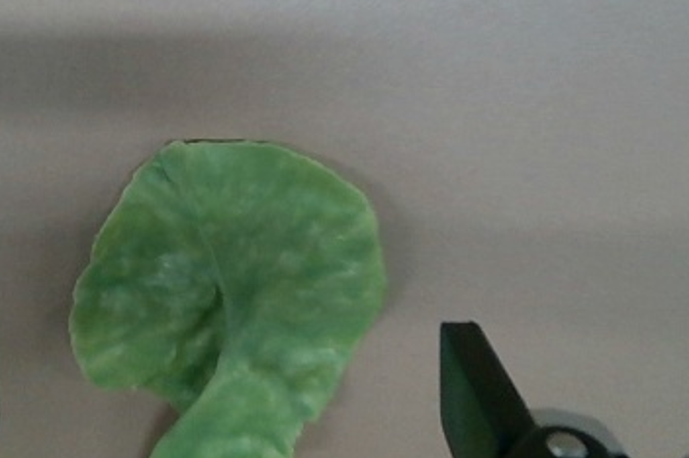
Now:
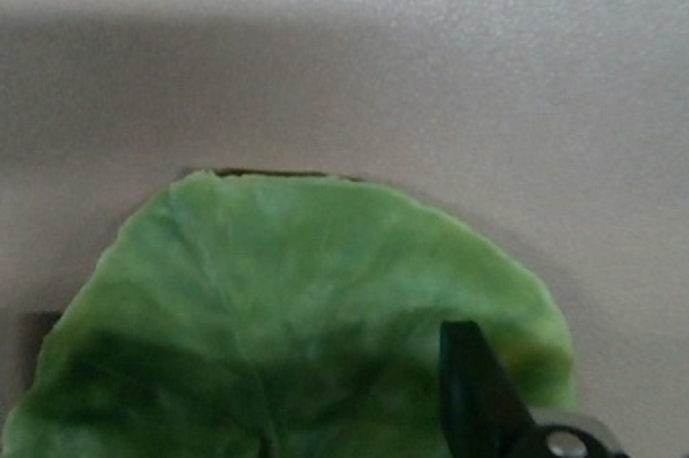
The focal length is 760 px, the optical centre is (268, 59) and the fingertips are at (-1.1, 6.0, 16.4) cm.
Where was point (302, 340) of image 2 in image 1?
[236, 231]
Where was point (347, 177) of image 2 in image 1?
[256, 141]
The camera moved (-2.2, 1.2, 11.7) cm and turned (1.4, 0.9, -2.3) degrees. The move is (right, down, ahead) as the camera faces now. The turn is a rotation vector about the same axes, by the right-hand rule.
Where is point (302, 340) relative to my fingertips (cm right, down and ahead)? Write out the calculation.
Same point in image 1: (236, 231)
Lens distortion: small
Without the rotation = (236, 231) rotated by (-1.4, -0.9, 2.3) degrees = (217, 249)
Parallax in y = 249 - 340 = -91 px
Pixels from centre = 249 - 59 = 190 px
Depth = (focal length * move down - pixels from centre * move ahead) / parallax = (760 * 1.2 - 190 * 11.7) / (-91) = (912 - 2223) / (-91) = -1311 / (-91) = 14.4 cm
Right of the camera = (x - centre x) * depth / focal length = (302 - 268) * 14.4 / 760 = 0.6 cm
Down from the camera = (y - centre y) * depth / focal length = (340 - 59) * 14.4 / 760 = 5.3 cm
From the fingertips = (right, down, depth) - fingertips = (0.6, 5.3, 14.4) - (-1.1, 6.0, 16.4) = (1.7, -0.7, -2.0) cm
Would the fingertips close on that exact spot? yes
